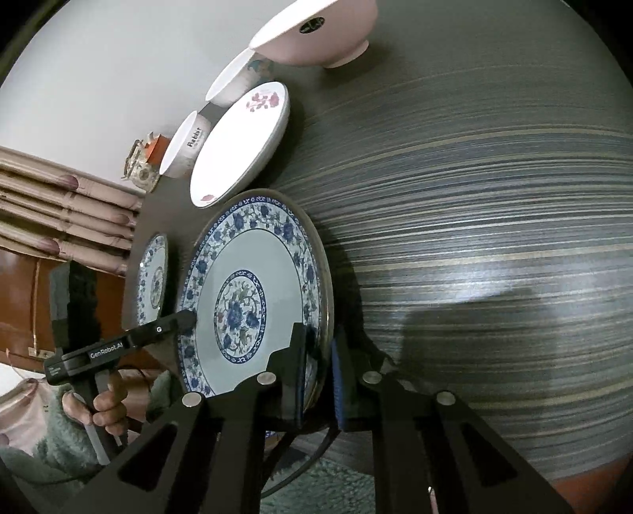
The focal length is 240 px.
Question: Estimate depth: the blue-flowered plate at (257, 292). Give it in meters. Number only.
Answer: 0.161

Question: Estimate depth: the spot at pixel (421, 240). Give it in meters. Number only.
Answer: 0.112

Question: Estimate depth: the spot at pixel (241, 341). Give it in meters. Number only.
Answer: 0.161

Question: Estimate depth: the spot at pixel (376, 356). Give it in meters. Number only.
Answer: 0.112

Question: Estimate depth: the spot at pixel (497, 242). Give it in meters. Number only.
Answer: 0.087

